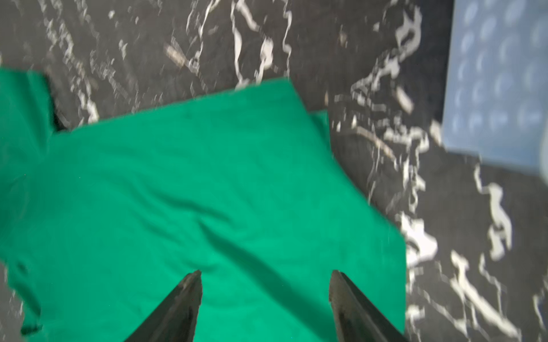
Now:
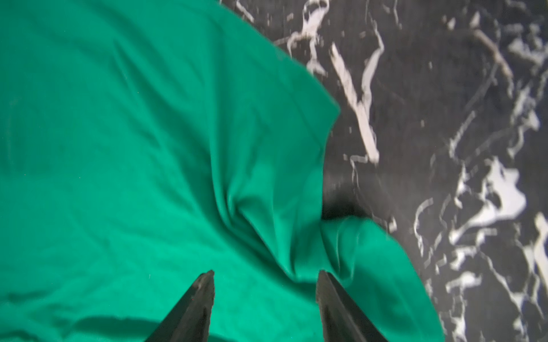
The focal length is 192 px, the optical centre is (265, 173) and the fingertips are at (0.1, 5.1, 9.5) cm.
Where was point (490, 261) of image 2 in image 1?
[427, 295]
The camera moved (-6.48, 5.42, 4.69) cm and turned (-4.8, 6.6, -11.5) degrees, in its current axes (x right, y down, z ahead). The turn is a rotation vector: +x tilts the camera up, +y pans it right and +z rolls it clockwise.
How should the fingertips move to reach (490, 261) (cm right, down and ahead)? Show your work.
In image 1: (427, 295)
Lens distortion: small
Corrected for the turn = (427, 295) rotated by (4.8, -6.6, 11.5) degrees = (364, 289)
Disparity in x = 364 - 490 = -126 px
Pixels from centre = 364 - 265 = 99 px
Depth = (focal length × move right - pixels from centre × move ahead) / disparity = (192 × (-6.48) - 99 × 4.69) / (-126) = (-1244.16 - 464.31) / (-126) = -1708.47 / (-126) = 13.6 cm
Right of the camera ≈ 15.9 cm
Down from the camera ≈ 5.8 cm
Offset = (right, down, depth) - fingertips = (15.9, 5.8, 13.6) - (0.1, 5.1, 9.5) = (15.8, 0.7, 4.1) cm
Between the fingers? no
